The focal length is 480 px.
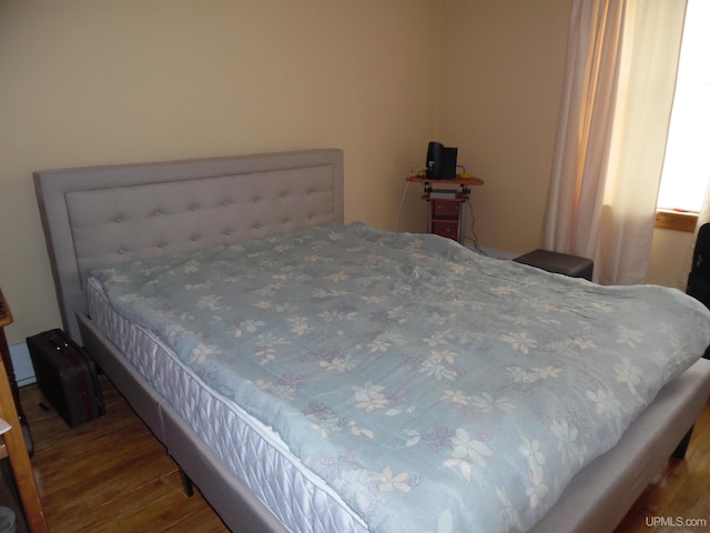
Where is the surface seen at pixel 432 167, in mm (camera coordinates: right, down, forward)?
(575, -740, 3602)

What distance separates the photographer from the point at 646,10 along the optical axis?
2.83 meters

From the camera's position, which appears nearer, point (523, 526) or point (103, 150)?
point (523, 526)

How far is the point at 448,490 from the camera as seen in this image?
1.01m

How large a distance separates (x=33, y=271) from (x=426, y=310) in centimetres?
194

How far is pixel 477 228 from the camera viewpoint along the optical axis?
414 cm

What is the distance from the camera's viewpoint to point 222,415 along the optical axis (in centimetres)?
145

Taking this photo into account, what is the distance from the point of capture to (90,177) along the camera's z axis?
2285mm

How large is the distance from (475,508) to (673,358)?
1.06 meters

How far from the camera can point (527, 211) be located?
3.76 meters

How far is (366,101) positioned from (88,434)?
2715 mm

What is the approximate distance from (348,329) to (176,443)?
0.72 meters

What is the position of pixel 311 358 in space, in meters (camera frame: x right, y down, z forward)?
(-0.14, 0.29, 1.54)

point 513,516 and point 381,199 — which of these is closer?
point 513,516

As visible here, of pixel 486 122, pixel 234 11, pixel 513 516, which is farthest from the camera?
pixel 486 122

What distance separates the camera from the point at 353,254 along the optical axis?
8.65 ft

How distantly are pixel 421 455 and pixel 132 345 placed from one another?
53.8 inches

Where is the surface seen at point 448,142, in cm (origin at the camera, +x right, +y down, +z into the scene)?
(79, -105, 409)

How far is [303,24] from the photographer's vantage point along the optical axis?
3.04 meters

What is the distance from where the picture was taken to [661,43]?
280 cm

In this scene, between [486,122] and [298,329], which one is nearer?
[298,329]

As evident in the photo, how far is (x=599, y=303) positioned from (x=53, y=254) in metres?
2.44

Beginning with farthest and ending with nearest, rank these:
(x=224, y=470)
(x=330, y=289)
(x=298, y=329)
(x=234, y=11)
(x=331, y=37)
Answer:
(x=331, y=37) → (x=234, y=11) → (x=330, y=289) → (x=298, y=329) → (x=224, y=470)
